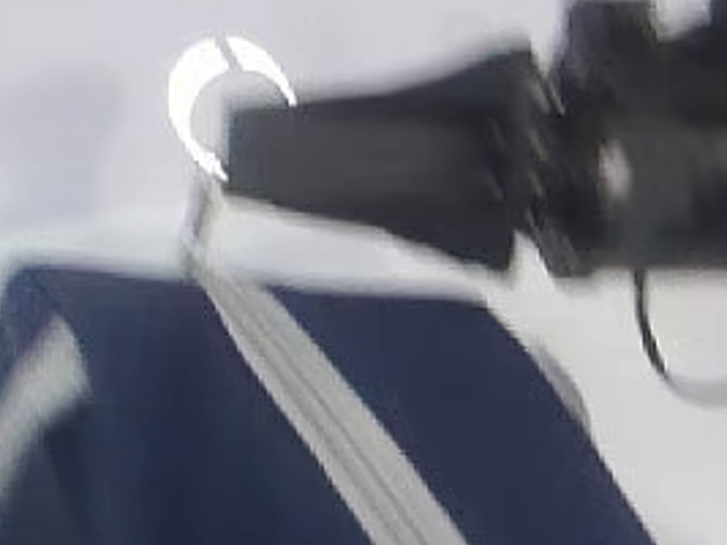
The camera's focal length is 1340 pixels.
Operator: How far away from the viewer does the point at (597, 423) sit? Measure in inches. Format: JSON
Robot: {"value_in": 23.8}
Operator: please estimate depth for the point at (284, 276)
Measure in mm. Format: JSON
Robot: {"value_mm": 631}
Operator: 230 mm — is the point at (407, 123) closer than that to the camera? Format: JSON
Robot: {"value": false}
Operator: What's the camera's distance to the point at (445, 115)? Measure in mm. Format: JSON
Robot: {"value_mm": 324}
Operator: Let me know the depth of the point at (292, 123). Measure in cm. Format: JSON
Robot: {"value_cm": 32.6}
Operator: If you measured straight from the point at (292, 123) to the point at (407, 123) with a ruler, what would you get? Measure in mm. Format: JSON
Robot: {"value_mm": 28}
